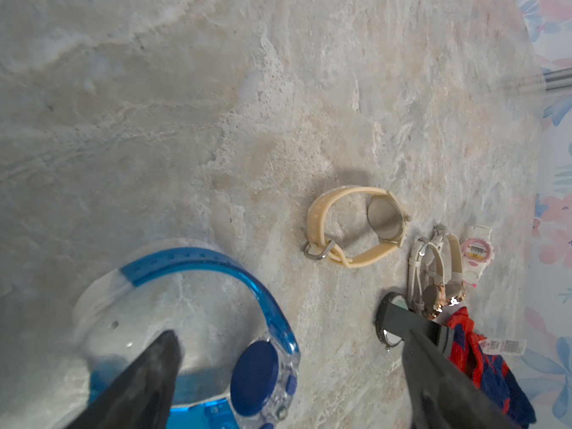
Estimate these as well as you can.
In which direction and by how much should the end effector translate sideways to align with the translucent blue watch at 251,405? 18 mm to the left
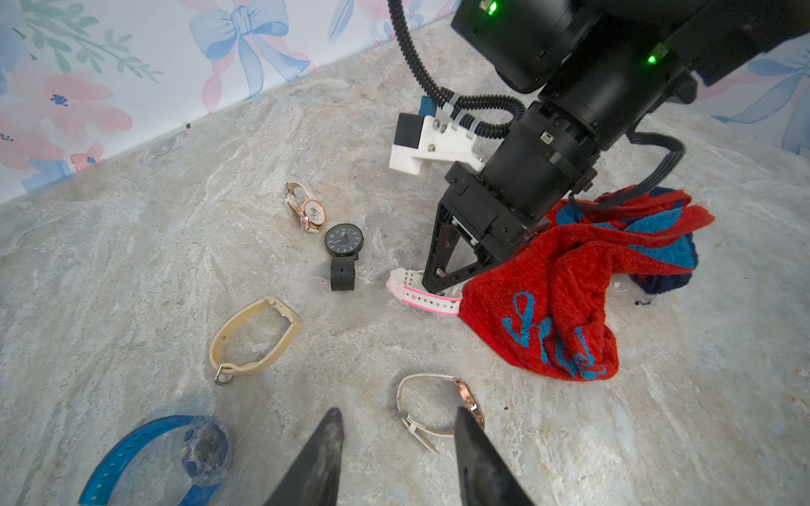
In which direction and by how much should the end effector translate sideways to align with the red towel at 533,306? 123 mm to the right
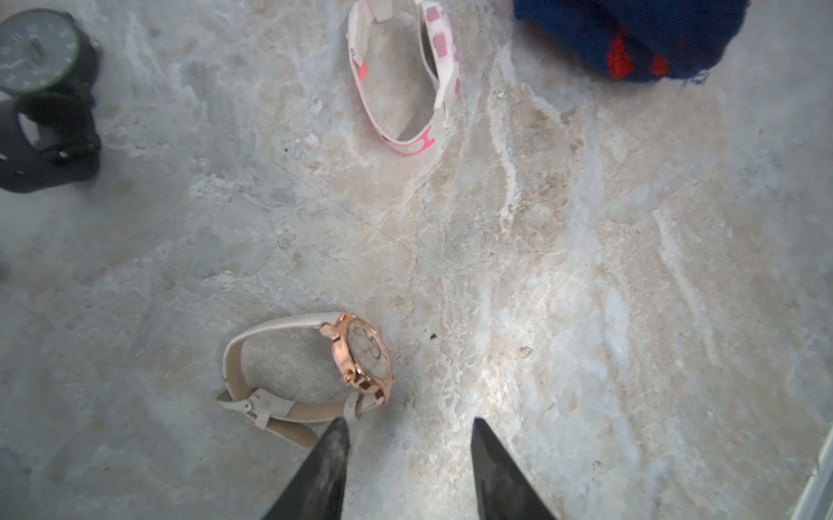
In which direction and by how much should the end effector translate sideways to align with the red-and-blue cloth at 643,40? 99 mm to the right
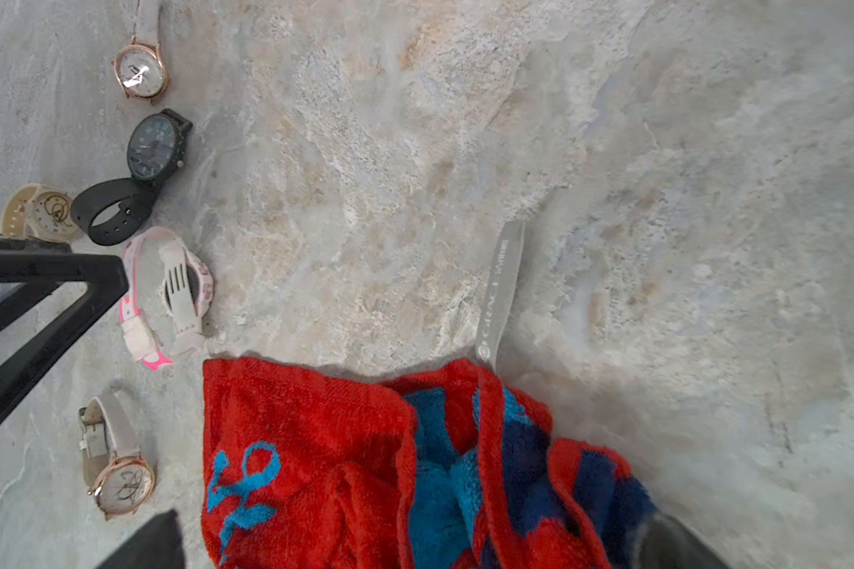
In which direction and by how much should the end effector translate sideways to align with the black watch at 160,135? 161 mm to the left
